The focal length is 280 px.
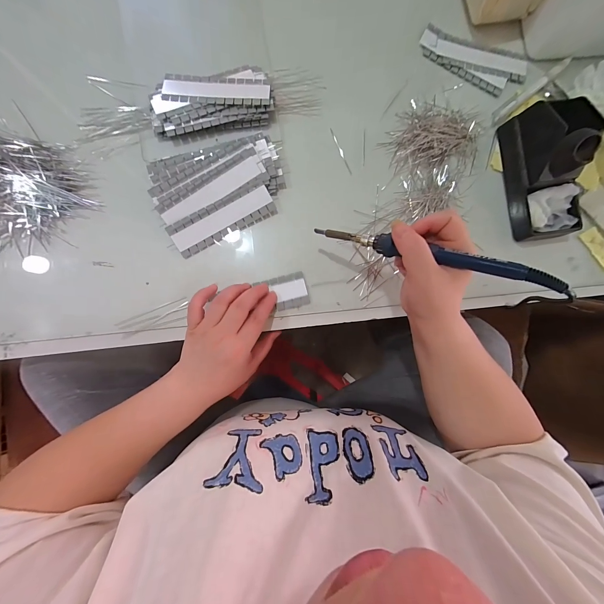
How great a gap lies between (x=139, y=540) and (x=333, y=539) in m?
0.142

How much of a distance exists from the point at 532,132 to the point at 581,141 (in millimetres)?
51

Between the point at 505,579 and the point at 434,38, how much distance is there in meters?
0.561

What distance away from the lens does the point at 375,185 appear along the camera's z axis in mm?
357

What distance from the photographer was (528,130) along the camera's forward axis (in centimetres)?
33.5

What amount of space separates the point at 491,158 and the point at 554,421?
1067mm

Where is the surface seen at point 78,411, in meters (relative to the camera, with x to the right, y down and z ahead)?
(-0.299, 0.146, 0.373)

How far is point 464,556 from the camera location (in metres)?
0.190

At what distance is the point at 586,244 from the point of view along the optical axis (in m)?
0.377

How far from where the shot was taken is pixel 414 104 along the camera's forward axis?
0.361 meters

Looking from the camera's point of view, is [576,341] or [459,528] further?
[576,341]

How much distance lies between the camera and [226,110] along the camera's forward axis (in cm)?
33.4

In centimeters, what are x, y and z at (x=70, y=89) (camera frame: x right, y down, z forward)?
(-27.6, -25.3, 33.3)

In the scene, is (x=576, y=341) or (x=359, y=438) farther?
(x=576, y=341)

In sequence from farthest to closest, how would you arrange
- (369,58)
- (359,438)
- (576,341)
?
(576,341) → (369,58) → (359,438)

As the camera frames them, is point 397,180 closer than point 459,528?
No

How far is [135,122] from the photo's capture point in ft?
1.099

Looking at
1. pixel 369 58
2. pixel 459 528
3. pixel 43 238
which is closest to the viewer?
pixel 459 528

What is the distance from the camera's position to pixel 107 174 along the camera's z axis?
1.097ft

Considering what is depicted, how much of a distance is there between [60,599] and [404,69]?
592 millimetres

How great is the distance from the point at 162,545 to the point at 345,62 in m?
0.534

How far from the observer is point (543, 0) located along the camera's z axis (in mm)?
351

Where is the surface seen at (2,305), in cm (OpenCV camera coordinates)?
(-34.4, 0.4, 32.1)
